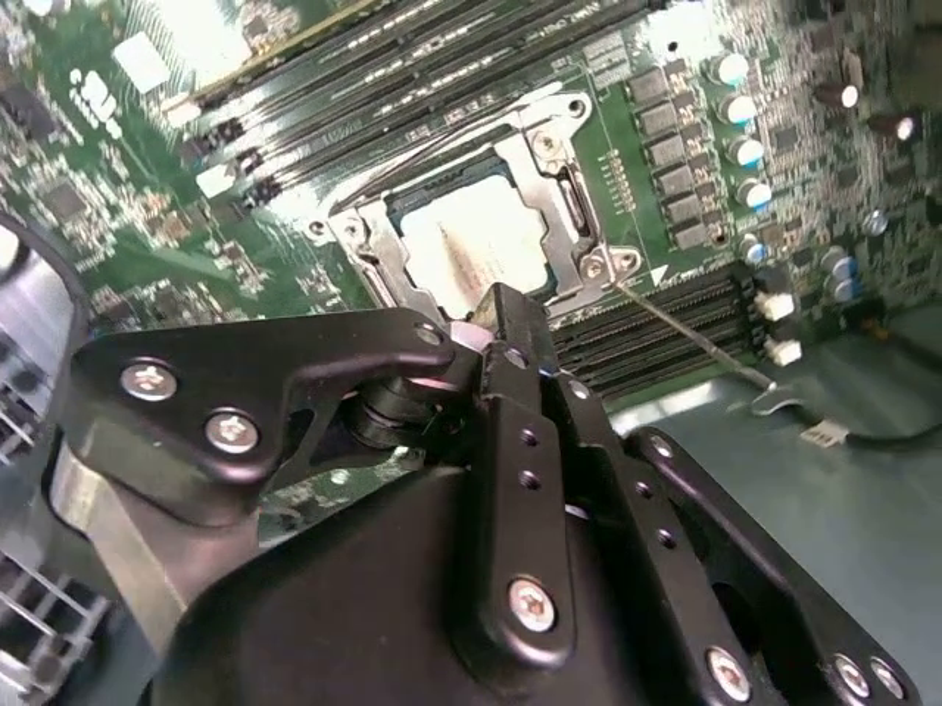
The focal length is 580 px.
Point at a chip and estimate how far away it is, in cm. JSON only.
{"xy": [658, 118], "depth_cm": 17.9}
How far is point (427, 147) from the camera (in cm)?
18.8
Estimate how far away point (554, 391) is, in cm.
12.5
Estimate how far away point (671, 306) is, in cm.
21.8
